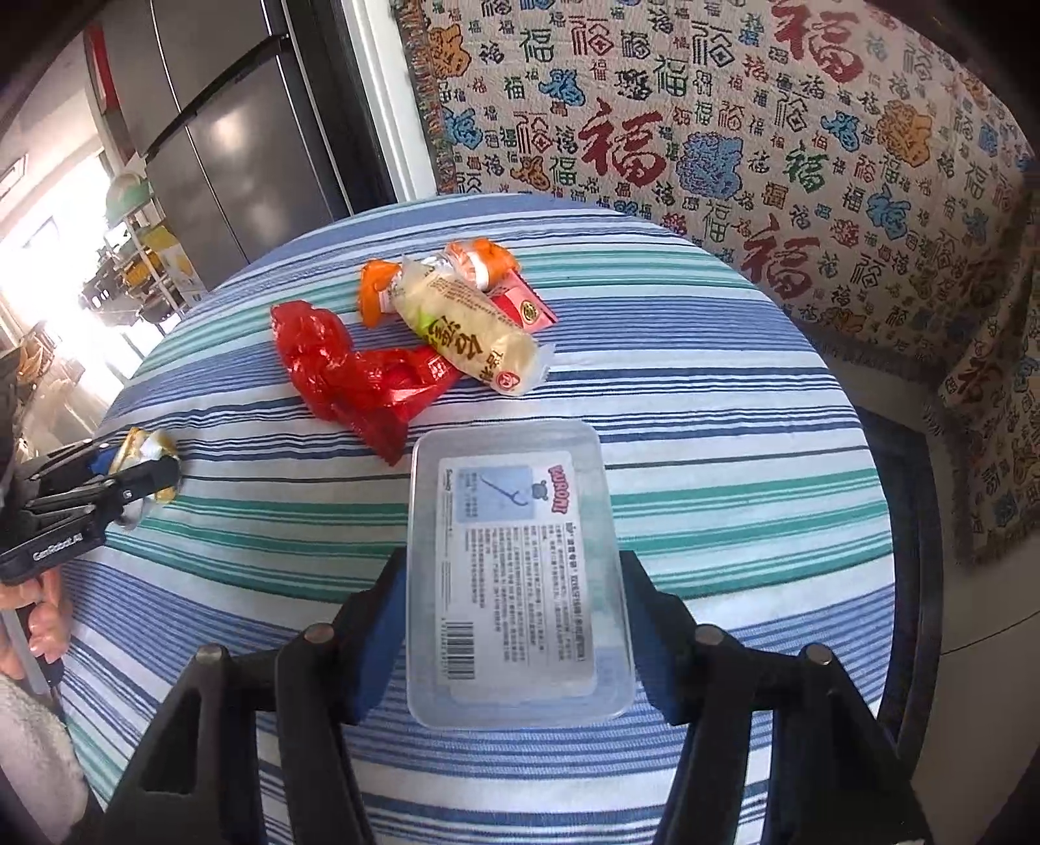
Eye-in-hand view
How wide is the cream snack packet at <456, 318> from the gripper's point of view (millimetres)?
~35 mm
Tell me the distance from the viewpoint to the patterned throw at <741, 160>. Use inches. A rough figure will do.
~14 in
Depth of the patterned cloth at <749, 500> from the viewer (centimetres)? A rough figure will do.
~16 cm
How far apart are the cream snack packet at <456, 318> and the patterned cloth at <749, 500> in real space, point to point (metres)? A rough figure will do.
~0.16 m
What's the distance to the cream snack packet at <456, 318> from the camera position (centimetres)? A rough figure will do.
~18 cm
